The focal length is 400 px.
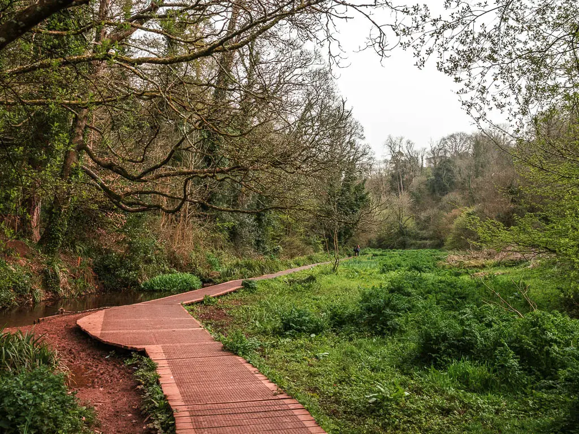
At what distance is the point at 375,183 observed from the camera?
42.1 m

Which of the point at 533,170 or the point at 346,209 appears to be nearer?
the point at 533,170

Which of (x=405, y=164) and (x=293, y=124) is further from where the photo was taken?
(x=405, y=164)

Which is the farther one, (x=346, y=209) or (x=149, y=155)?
(x=346, y=209)

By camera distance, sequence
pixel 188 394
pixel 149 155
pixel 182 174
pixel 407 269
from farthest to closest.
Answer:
pixel 407 269
pixel 149 155
pixel 182 174
pixel 188 394

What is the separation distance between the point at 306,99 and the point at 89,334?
6.43 m

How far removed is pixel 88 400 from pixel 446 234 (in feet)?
122

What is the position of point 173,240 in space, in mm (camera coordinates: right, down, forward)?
(-4795, 968, 16344)

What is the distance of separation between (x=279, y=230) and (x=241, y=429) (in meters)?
23.0

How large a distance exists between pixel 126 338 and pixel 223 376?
2394mm

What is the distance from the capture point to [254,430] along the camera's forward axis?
339 cm

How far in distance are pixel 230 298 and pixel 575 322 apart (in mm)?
8166

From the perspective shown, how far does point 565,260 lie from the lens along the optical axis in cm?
774

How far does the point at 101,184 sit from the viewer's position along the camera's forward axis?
6.89 metres

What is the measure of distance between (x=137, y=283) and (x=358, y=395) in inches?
450

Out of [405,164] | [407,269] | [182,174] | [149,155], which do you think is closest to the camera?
[182,174]

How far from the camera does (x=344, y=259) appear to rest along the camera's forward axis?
103 ft

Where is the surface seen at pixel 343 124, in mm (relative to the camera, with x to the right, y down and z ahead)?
(1884, -3226, 13820)

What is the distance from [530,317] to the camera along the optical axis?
5.93 meters

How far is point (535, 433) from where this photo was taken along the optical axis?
11.5 feet

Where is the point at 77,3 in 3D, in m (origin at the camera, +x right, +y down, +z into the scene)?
(-1.59, -1.61, 2.98)

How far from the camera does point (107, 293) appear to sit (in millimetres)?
12867

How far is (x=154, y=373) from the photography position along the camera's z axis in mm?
4719
